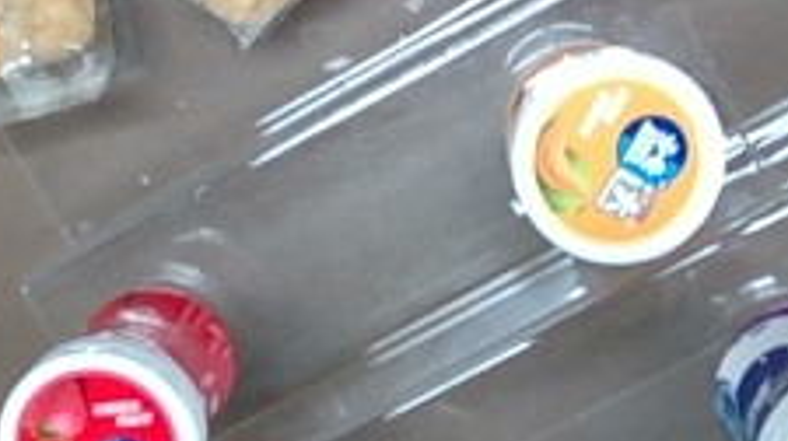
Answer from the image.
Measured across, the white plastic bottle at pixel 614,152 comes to 55 millimetres.
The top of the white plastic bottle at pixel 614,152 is 171 millimetres above the tabletop.
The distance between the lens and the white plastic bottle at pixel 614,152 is 346 millimetres.
